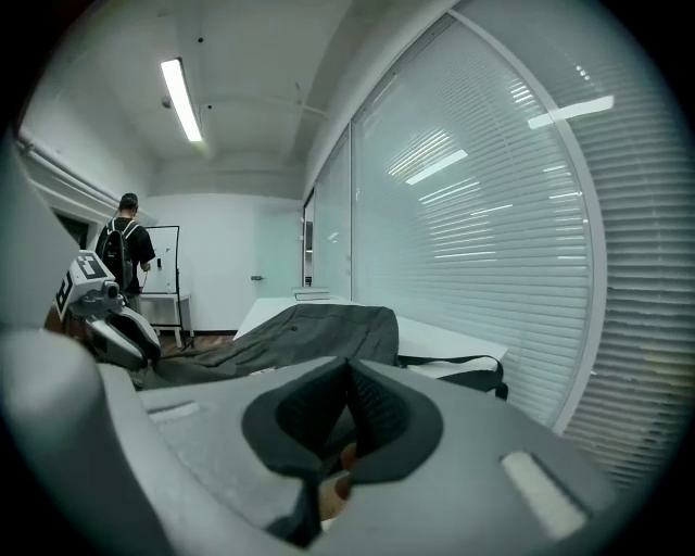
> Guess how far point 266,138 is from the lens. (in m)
2.229 m
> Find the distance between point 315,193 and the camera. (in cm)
214.9 cm
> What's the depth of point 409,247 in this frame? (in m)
0.644 m
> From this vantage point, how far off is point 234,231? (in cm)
252.6 cm
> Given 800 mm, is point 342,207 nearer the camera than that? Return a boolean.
false
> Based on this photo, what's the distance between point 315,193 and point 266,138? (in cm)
168.3 cm
